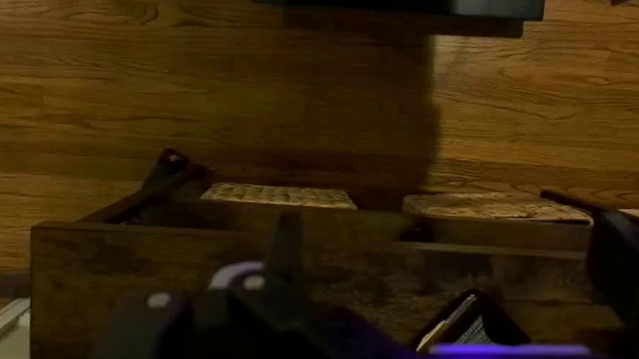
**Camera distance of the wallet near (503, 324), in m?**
0.540 metres.

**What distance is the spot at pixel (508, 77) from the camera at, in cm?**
130.6 centimetres.

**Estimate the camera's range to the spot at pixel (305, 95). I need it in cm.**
128.8 centimetres.

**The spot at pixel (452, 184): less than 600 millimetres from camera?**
Nope.

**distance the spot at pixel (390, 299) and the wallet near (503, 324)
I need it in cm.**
11.9 centimetres.

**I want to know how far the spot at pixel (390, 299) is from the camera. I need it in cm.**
55.6 centimetres.

